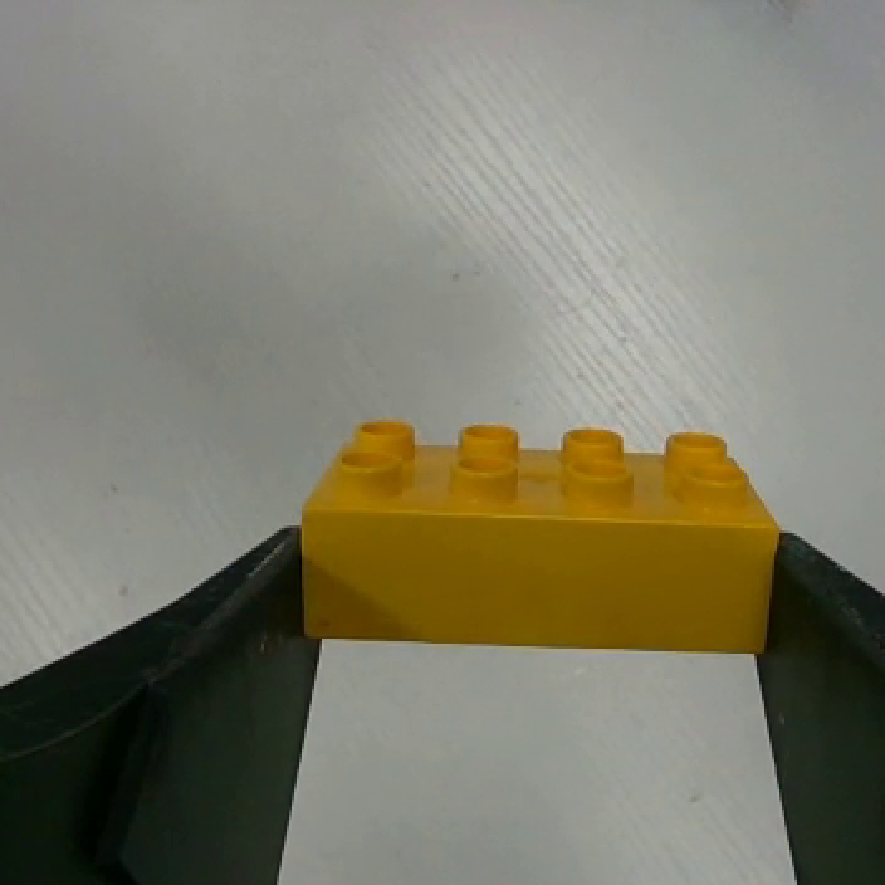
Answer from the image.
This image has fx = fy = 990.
How far away from the viewer does the yellow brick at pixel (483, 541) sit? [millimeters] Number only.
=> 130
Can u tell how long the yellow brick at pixel (483, 541) is
[millimeters] Number only.
=> 62
